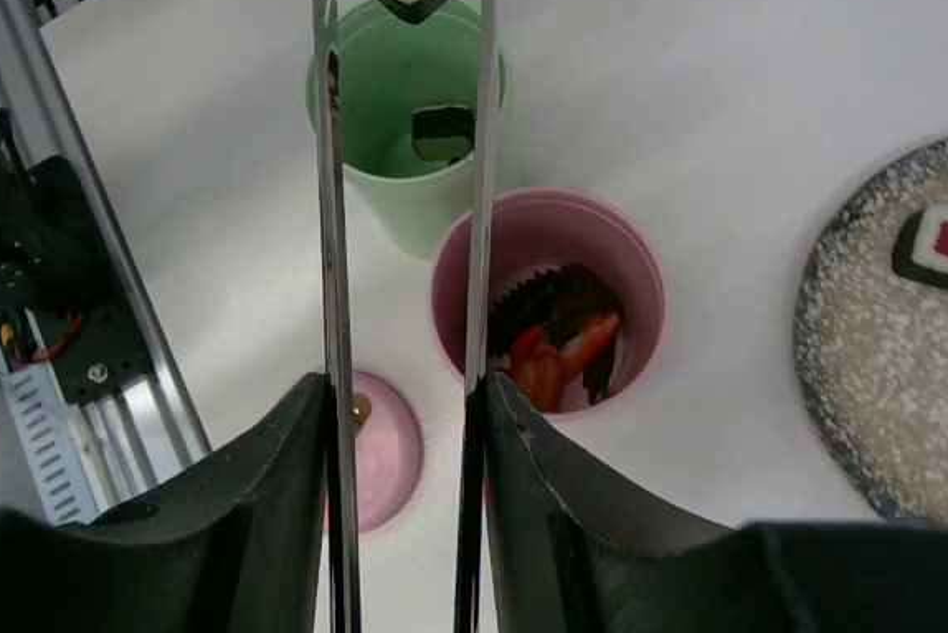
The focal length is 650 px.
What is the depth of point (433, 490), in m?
0.425
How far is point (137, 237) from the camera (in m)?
0.499
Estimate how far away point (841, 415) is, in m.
0.380
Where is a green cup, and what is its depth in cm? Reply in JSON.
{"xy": [400, 68], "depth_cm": 38.1}
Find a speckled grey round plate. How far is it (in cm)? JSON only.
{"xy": [874, 329], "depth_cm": 38.9}
